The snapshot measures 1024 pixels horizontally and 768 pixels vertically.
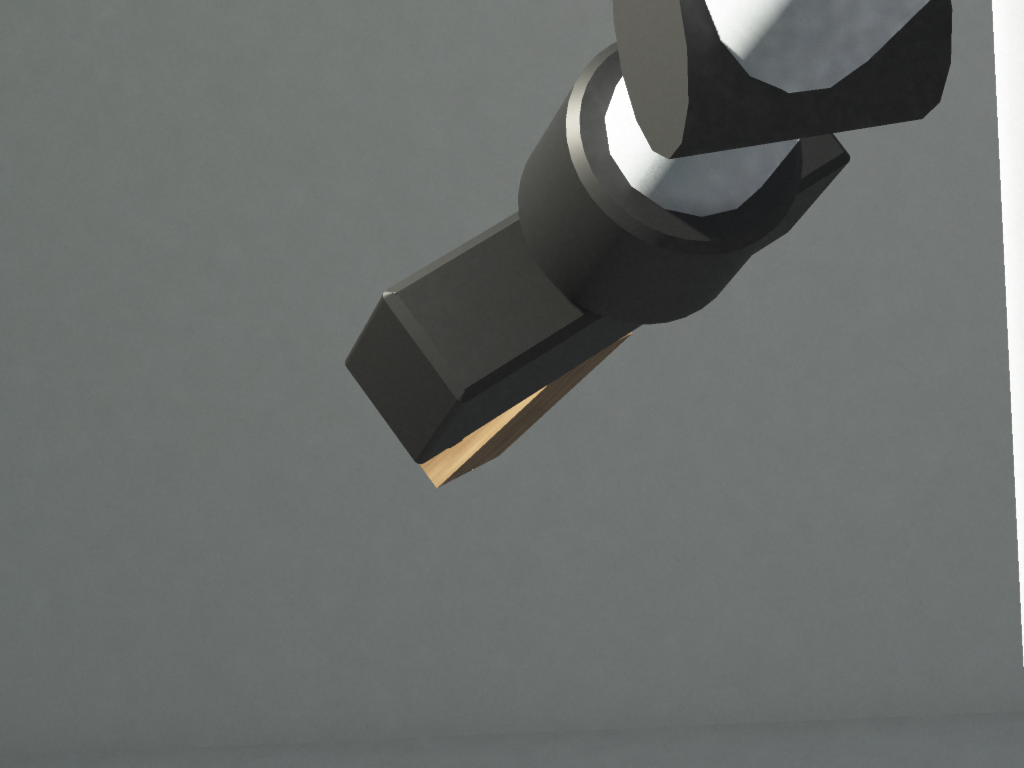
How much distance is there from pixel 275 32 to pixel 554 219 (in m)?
2.805

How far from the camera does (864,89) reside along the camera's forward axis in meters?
0.675

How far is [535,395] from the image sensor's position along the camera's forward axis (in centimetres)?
89.4

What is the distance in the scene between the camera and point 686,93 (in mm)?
662

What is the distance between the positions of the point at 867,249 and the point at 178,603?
3.549 ft

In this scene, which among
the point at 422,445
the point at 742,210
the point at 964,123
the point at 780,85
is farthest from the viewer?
the point at 964,123

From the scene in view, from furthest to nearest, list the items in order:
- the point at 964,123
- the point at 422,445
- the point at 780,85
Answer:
the point at 964,123, the point at 422,445, the point at 780,85

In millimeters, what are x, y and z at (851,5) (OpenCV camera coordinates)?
(73, -81, 579)

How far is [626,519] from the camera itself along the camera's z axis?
3.629 meters

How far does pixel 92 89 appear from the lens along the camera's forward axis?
3584 mm

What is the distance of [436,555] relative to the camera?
145.14 inches

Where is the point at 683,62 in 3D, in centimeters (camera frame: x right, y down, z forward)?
(4.2, -7.9, 66.0)

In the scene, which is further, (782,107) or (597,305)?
(597,305)

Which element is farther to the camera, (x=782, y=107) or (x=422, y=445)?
(x=422, y=445)

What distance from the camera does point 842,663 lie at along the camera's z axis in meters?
3.635

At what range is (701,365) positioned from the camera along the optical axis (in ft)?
11.658

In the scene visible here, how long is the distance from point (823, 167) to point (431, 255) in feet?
9.023

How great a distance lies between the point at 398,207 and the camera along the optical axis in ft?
11.683

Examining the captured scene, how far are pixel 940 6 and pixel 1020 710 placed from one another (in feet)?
9.996

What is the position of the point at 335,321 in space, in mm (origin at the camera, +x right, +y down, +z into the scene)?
(-237, -84, 3618)

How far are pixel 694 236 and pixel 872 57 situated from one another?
93 millimetres
